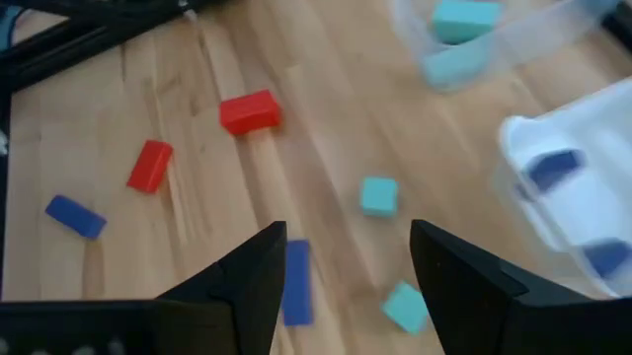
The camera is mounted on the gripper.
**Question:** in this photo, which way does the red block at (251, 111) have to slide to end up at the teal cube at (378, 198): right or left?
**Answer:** Right

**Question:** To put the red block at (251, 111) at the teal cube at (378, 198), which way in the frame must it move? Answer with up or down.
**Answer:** Down

